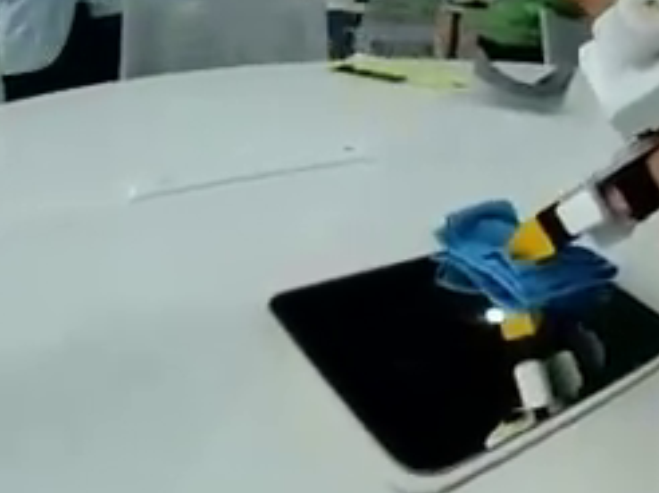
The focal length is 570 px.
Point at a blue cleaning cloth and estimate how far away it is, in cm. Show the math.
Pixel: (475, 263)
Opposite edges: (438, 230), (599, 290)
Apparent size = sqrt((599 - 438)^2 + (290 - 230)^2) = 172 px
Physical size: about 12.0 cm
Depth = focal length * physical size / apparent size = 570 * 12.0 / 172 = 39.8 cm
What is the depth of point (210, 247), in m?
0.40
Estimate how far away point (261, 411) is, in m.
0.27
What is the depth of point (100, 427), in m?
0.24
